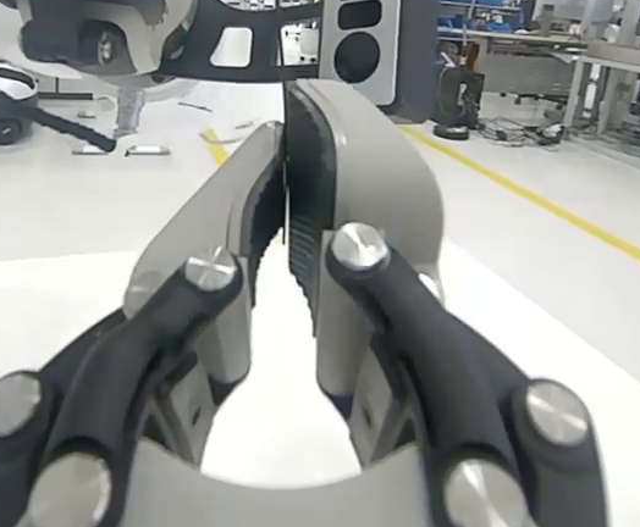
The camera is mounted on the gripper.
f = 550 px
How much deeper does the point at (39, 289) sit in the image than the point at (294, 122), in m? 0.394 meters
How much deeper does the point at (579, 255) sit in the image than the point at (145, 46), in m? 2.133 meters
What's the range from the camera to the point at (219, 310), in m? 0.084 meters
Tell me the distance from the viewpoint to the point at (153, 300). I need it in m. 0.084 meters
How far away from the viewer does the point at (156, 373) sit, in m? 0.077 meters
